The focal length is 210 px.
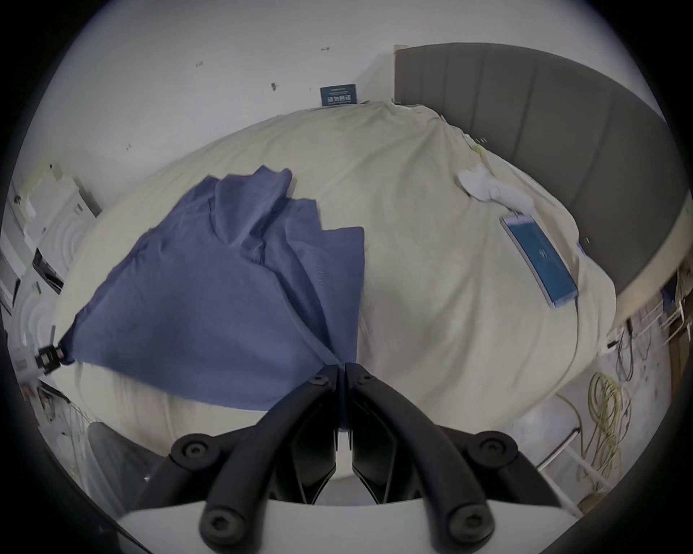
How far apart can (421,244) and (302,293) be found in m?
0.144

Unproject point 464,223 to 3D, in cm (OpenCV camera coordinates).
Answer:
(15.6, -7.1, 23.7)

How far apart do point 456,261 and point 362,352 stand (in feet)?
0.467

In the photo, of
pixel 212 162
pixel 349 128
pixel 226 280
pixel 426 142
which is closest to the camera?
pixel 226 280

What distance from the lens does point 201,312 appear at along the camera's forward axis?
0.204 m

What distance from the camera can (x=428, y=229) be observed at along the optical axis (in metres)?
0.237

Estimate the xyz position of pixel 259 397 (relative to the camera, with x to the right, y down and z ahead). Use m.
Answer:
(-0.079, 0.108, 0.155)

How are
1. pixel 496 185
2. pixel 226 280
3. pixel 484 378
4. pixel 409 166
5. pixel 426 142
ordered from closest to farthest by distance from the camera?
pixel 484 378 → pixel 226 280 → pixel 496 185 → pixel 409 166 → pixel 426 142

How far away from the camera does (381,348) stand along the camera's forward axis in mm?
171

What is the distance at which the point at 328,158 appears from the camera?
361mm

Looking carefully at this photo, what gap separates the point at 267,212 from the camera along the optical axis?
26.5cm

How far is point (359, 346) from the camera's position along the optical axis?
17.5 cm

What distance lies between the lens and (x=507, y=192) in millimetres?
238

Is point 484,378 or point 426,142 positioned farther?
point 426,142

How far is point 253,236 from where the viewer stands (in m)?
0.248

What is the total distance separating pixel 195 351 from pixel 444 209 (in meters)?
0.361

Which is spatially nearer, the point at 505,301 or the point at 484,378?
the point at 484,378

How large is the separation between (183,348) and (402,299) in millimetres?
250

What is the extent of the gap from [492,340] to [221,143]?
1.029 meters

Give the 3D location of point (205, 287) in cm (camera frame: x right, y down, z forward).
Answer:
(-18.0, 1.2, 22.3)

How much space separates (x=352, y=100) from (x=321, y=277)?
109.1cm

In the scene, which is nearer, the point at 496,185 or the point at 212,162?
the point at 496,185

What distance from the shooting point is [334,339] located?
0.566 feet
